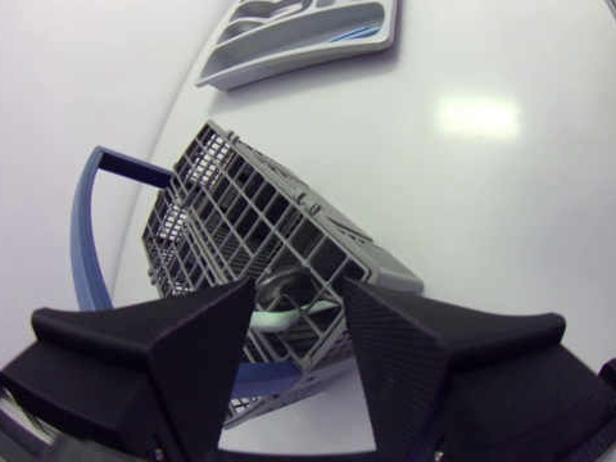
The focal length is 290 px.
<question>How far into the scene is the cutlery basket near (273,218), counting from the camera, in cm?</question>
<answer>Around 17.3 cm.</answer>
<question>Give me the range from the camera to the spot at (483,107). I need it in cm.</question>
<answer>It's roughly 21.5 cm from the lens.</answer>
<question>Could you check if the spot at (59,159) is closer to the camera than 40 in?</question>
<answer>Yes.</answer>
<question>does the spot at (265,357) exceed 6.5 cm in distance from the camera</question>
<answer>Yes.</answer>
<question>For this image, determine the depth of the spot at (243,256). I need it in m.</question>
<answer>Looks like 0.180 m.</answer>
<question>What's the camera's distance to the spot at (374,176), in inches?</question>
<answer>Somewhere near 10.7 in.</answer>
